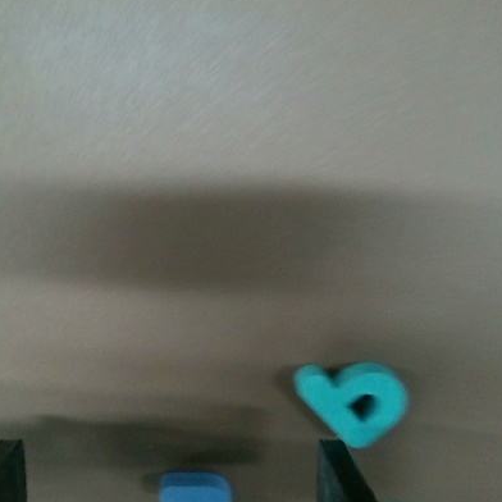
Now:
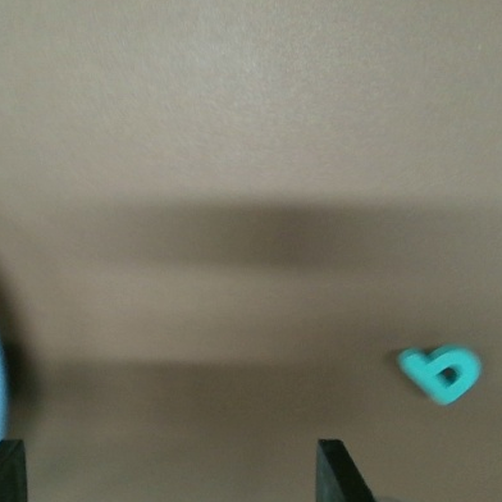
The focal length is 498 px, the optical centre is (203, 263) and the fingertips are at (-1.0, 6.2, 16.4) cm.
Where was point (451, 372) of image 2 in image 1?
[367, 401]
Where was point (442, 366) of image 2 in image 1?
[355, 393]
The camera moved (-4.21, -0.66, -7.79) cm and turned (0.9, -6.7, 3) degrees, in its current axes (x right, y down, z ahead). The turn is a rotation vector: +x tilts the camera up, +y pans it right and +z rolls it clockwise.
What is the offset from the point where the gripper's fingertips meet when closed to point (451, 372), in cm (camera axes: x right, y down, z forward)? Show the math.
Same point in image 1: (367, 401)
Lens distortion: small
Without the rotation = (367, 401) rotated by (-0.9, 6.7, -3) degrees = (443, 406)
Parallax in y = 406 - 372 = 34 px
Pixels from centre = 406 - 263 = 143 px
Depth = (focal length * move down - pixels from centre * move ahead) / parallax = (498 * (-0.66) - 143 * (-7.79)) / 34 = (-328.68 - (-1113.97)) / 34 = 785.29 / 34 = 23.1 cm
Right of the camera = (x - centre x) * depth / focal length = (451 - 203) * 23.1 / 498 = 11.5 cm
Down from the camera = (y - centre y) * depth / focal length = (372 - 263) * 23.1 / 498 = 5.1 cm
From the fingertips = (right, down, depth) - fingertips = (11.5, 5.1, 23.1) - (-1.0, 6.2, 16.4) = (12.5, -1.1, 6.7) cm
If I closed now, would that point be between the fingertips? no
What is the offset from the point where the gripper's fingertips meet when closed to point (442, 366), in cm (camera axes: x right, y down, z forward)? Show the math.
Same point in image 1: (355, 393)
Lens distortion: small
Without the rotation = (355, 393) rotated by (-0.9, 6.7, -3) degrees = (429, 397)
Parallax in y = 397 - 366 = 31 px
Pixels from centre = 397 - 263 = 134 px
Depth = (focal length * move down - pixels from centre * move ahead) / parallax = (498 * (-0.66) - 134 * (-7.79)) / 31 = (-328.68 - (-1043.86)) / 31 = 715.18 / 31 = 23.1 cm
Right of the camera = (x - centre x) * depth / focal length = (442 - 203) * 23.1 / 498 = 11.1 cm
Down from the camera = (y - centre y) * depth / focal length = (366 - 263) * 23.1 / 498 = 4.8 cm
From the fingertips = (right, down, depth) - fingertips = (11.1, 4.8, 23.1) - (-1.0, 6.2, 16.4) = (12.1, -1.4, 6.7) cm
If I closed now, would that point be between the fingertips? no
